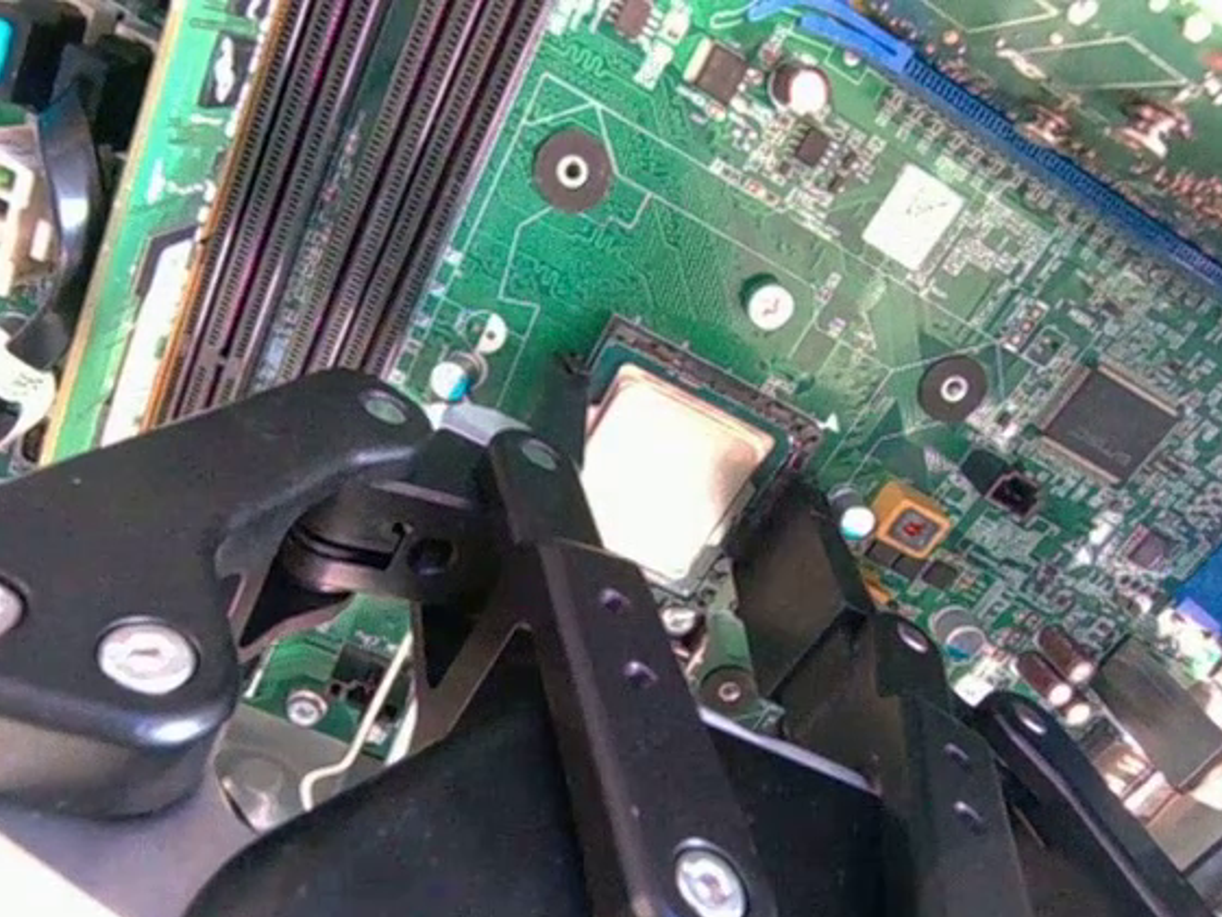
The physical width of the white label at [920, 208] comes out to 11mm.
The distance from the camera to the white label at [920, 208] is 138mm.
